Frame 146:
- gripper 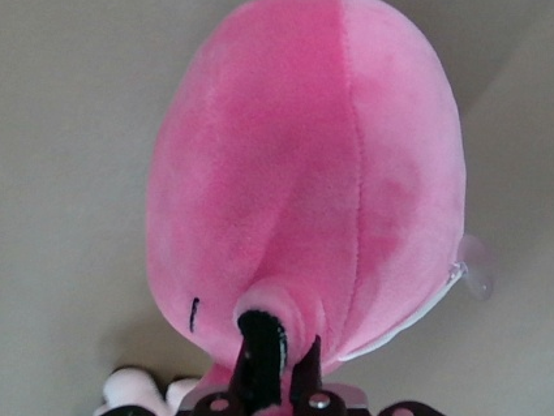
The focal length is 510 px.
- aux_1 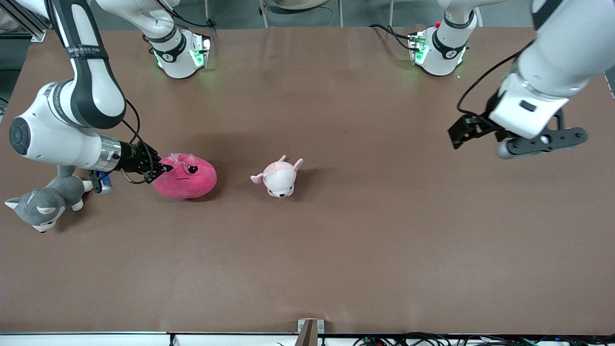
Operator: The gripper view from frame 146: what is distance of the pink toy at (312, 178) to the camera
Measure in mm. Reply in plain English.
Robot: Estimated at 152 mm.
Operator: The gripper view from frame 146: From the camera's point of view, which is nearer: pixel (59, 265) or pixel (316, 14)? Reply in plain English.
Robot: Pixel (316, 14) is nearer.
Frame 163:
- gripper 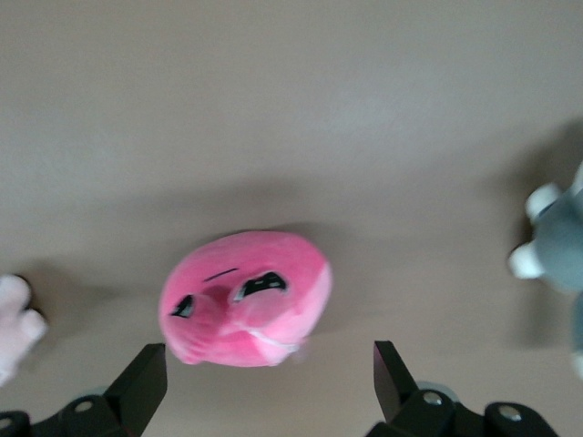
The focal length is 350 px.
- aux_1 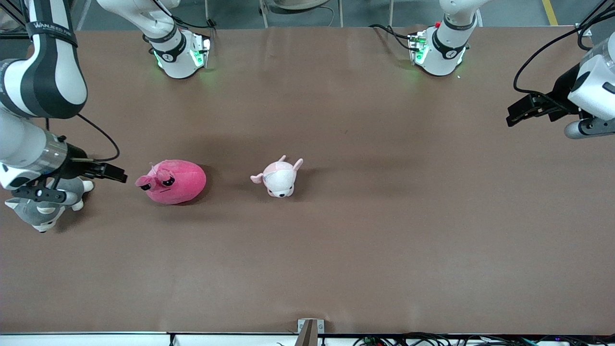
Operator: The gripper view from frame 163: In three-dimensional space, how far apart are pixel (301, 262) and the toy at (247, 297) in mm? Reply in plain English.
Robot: They're about 94 mm apart.
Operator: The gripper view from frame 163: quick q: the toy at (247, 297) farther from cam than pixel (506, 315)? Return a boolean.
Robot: false
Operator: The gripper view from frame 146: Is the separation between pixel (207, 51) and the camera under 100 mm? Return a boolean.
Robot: false
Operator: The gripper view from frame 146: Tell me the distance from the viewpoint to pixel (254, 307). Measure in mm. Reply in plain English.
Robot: 135 mm, roughly.
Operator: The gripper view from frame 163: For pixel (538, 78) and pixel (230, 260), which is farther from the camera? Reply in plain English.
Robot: I think pixel (538, 78).
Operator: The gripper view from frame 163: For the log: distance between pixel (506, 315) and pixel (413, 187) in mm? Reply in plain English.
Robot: They're about 210 mm apart.
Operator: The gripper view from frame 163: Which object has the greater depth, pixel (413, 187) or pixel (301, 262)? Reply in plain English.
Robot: Pixel (413, 187) is the farther one.
